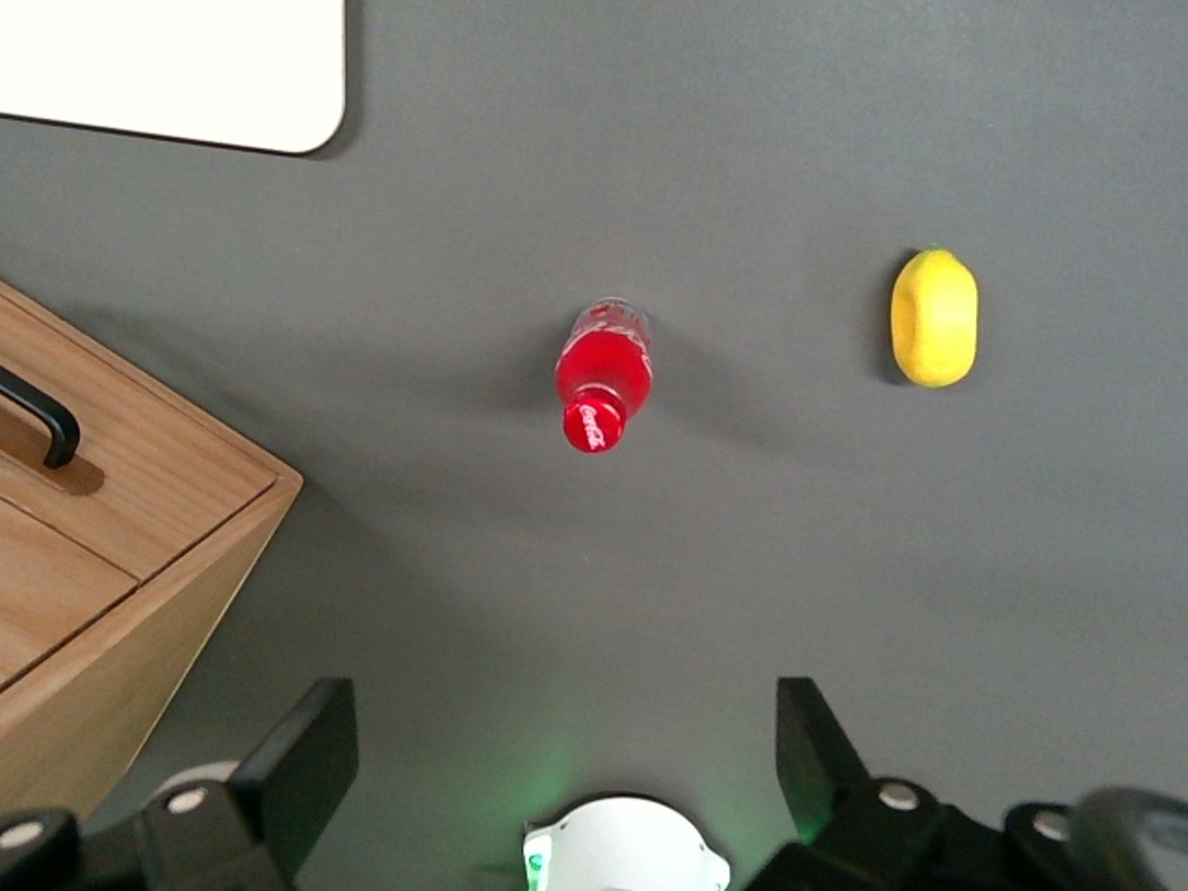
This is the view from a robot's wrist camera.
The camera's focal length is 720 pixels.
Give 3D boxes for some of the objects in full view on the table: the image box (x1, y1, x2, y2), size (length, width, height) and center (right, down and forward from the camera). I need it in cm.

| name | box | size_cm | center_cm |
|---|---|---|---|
| red bottle | [555, 299, 653, 453] | [4.5, 4.1, 18.3] | [0.8, -5.1, 39.3] |
| yellow lemon | [891, 247, 978, 388] | [7.7, 4.0, 5.0] | [20.7, -8.1, 43.9] |

